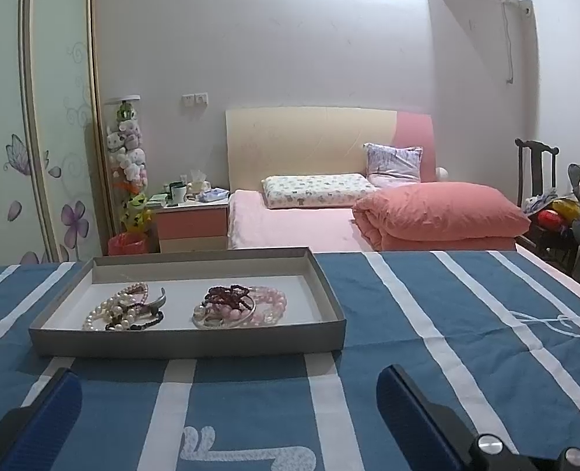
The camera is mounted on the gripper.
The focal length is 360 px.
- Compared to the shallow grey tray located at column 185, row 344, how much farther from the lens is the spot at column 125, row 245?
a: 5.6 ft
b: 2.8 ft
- a
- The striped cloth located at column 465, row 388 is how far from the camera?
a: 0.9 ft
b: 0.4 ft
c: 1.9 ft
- a
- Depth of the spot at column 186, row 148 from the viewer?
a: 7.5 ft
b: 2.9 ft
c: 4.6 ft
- a
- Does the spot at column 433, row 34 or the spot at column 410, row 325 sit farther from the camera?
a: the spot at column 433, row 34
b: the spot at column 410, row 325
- a
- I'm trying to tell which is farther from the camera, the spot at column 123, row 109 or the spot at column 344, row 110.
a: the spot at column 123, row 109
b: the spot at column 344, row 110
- b
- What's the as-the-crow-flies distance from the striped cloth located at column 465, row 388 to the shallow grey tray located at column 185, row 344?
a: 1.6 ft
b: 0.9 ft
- b
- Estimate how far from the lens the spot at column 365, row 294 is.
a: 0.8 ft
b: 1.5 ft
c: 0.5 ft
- b
